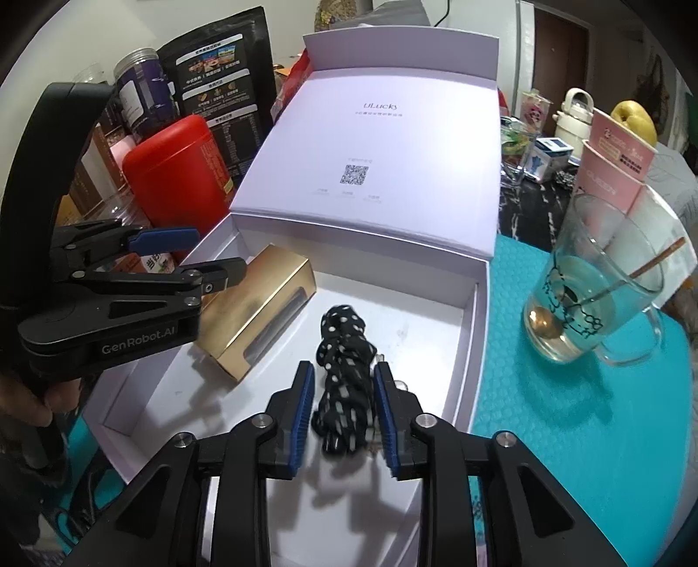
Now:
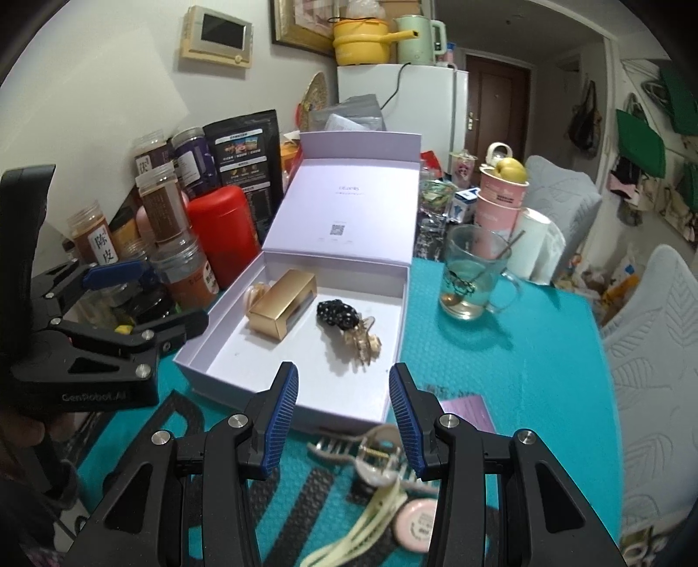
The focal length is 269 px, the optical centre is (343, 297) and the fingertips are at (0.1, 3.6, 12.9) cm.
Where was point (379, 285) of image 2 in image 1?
[426, 284]
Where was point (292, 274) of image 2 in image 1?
[272, 254]
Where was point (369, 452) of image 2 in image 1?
out of view
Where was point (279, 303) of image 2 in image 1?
[240, 312]
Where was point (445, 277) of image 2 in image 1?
[546, 280]
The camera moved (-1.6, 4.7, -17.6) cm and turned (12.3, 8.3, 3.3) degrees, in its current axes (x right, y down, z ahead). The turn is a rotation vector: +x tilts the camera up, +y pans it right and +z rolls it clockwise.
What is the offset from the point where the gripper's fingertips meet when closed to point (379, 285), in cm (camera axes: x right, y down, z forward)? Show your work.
Match in image 1: (426, 284)
Lens distortion: small
With the camera's turn undone = (426, 284) rotated by (-12.3, -8.3, -3.3) degrees = (386, 338)
Disparity in y = 338 - 285 = 53 px
Pixels from centre = 338 - 297 = 41 px
Depth = (focal length * move down - pixels from centre * move ahead) / disparity = (269 * 4.7 - 41 * (-17.6)) / 53 = (1264.3 - (-721.6)) / 53 = 1985.9 / 53 = 37.5 cm
Right of the camera = (x - centre x) * depth / focal length = (379 - 343) * 37.5 / 269 = 5.0 cm
Down from the camera = (y - centre y) * depth / focal length = (285 - 297) * 37.5 / 269 = -1.7 cm
From the fingertips = (right, down, depth) - fingertips = (5.0, -1.7, 37.5) - (0.1, 3.6, 12.9) = (4.9, -5.3, 24.6) cm
Would the fingertips close on that exact spot? no
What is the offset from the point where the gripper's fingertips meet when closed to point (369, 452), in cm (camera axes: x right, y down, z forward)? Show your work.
Match in image 1: out of view, so can't triangulate
Depth by eye ~ 17.6 cm
Right of the camera ~ 1.9 cm
Down from the camera ~ 11.6 cm
From the fingertips = (right, down, depth) - fingertips = (1.9, 11.6, 17.6) - (0.1, 3.6, 12.9) = (1.8, 8.0, 4.7) cm
Would the fingertips close on that exact spot? no
